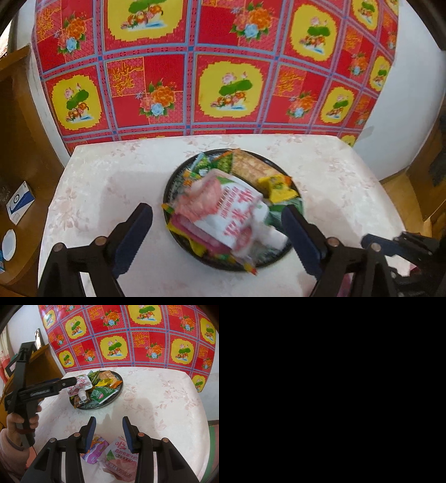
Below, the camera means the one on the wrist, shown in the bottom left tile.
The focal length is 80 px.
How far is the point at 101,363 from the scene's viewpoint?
381 millimetres

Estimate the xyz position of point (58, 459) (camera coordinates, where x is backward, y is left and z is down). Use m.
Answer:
(-0.047, 0.045, 0.055)

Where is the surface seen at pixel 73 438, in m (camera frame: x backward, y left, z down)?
(-0.068, 0.035, 0.040)

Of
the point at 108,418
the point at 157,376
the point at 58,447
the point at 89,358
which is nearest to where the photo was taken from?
the point at 58,447

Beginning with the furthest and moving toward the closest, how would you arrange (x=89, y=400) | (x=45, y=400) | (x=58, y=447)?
(x=45, y=400)
(x=89, y=400)
(x=58, y=447)

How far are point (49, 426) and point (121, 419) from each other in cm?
22.9

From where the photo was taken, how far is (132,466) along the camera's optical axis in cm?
8.8

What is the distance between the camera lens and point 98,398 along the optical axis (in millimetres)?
187

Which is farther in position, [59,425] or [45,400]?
[45,400]

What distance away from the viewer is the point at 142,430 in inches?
5.98

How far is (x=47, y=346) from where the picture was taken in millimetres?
345

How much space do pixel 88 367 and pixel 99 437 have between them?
0.374m

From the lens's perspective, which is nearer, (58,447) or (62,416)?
(58,447)

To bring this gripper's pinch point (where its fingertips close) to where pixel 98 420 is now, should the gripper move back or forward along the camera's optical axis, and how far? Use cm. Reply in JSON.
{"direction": "forward", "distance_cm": 6.4}

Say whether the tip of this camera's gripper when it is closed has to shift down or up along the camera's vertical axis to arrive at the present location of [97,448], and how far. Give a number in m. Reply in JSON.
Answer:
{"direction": "down", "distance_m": 0.057}

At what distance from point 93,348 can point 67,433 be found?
0.347 metres

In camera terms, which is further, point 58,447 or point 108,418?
point 108,418

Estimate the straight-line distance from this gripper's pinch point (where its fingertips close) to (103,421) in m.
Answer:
0.064

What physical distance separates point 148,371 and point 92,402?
0.732ft

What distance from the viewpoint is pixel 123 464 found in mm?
91

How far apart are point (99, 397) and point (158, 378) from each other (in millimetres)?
199

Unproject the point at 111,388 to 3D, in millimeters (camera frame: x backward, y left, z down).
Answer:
(-207, -3, -20)

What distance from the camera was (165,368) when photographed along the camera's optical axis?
0.290 meters

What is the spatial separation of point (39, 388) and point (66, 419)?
14.3 cm

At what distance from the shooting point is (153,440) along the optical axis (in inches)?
2.72

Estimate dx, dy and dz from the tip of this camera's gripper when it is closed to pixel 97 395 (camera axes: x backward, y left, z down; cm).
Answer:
(-7.0, 3.1, -4.1)

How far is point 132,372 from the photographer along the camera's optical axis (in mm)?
293
